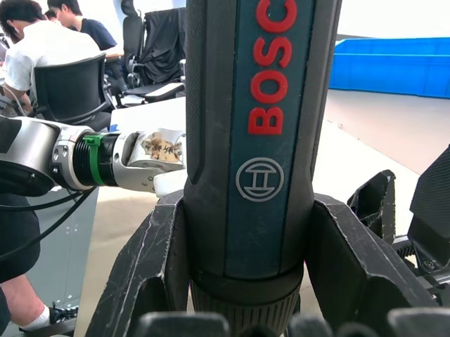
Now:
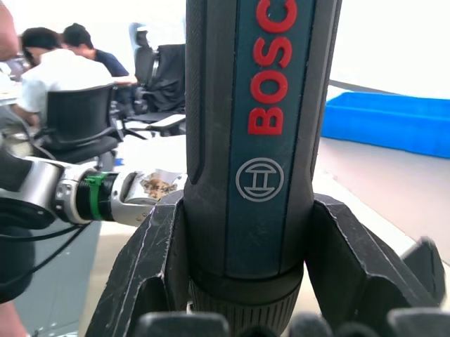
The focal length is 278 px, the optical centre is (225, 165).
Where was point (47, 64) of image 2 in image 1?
[31, 37]
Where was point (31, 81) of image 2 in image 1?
[17, 58]
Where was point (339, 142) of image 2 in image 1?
[344, 93]
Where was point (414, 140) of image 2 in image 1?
[425, 83]
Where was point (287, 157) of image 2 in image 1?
on the gripper
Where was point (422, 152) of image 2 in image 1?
[433, 96]
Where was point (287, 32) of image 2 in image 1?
on the gripper
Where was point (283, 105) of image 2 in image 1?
on the gripper
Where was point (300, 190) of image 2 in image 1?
on the gripper
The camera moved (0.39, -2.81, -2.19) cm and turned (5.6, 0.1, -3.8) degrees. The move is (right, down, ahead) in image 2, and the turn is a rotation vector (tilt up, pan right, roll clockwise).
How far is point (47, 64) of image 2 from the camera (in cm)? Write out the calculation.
In image 1: (31, 37)
Lens distortion: small
With the camera's turn undone = (31, 37) rotated by (-5.6, -0.1, 3.8) degrees = (46, 57)
Disparity in y = 57 − 64 = -7 px, too small to triangulate
Depth ≈ 137.9 cm
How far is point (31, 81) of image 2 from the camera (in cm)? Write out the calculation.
In image 1: (17, 58)
Lens distortion: small
With the camera's turn undone = (17, 58) rotated by (-5.6, -0.1, 3.8) degrees = (30, 75)
Disparity in y = 75 − 81 = -6 px, too small to triangulate
Depth ≈ 134.0 cm
